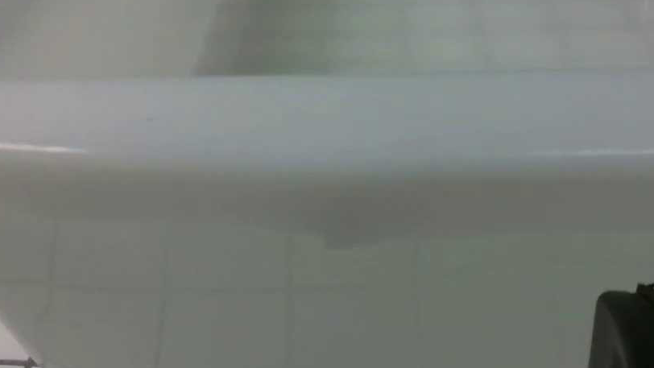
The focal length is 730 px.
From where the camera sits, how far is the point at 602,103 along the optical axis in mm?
127

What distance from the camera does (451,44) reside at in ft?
1.406

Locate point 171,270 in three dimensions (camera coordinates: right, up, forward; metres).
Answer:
(-0.037, -0.021, 0.179)

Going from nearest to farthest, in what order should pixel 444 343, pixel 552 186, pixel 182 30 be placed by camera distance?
pixel 552 186
pixel 444 343
pixel 182 30

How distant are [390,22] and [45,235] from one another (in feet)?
1.056

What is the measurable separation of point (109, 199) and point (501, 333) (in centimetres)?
10.9

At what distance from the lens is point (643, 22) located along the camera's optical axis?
0.433m

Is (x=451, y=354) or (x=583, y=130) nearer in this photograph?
(x=583, y=130)

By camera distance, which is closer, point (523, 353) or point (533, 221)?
point (533, 221)

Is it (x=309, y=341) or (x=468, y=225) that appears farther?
(x=309, y=341)

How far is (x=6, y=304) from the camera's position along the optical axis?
198mm

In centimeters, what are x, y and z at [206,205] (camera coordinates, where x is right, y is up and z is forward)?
(-2.1, -0.4, 12.9)

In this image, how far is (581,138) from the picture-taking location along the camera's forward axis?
12.0 cm

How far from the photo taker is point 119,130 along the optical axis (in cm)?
13.1

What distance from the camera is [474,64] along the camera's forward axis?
40.9cm

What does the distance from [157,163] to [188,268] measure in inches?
2.27

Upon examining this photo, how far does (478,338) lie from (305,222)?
85 mm

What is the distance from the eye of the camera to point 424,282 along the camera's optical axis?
0.174 metres

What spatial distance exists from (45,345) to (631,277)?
158mm

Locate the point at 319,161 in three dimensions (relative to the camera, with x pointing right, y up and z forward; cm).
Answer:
(-0.1, 0.4, 12.2)

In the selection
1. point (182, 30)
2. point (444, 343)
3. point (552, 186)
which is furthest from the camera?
point (182, 30)

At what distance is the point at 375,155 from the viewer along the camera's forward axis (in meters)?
0.121

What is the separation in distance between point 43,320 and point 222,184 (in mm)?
102
